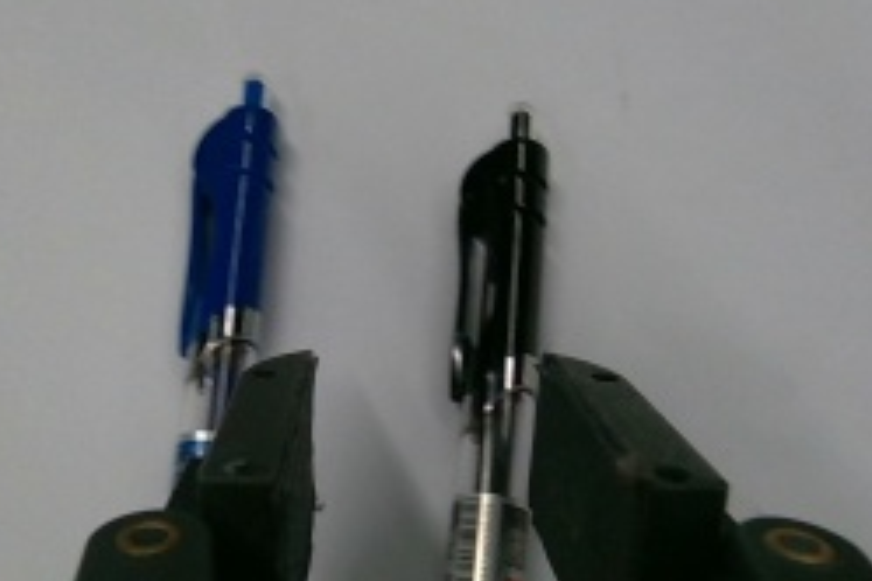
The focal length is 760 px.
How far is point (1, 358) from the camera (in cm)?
14.0
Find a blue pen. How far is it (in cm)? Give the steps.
Position in the image: (232, 152)
Edge pixels: (188, 274), (261, 280)
Size in the image = sqrt((261 - 188)**2 + (280 - 274)**2) = 73 px
True size ~ 1.3 cm
Depth = focal length * true size / size in the image = 760 * 1.3 / 73 = 13.5 cm
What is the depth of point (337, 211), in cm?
14.8
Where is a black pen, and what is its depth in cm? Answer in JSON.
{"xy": [502, 190], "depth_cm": 13.8}
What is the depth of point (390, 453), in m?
0.129
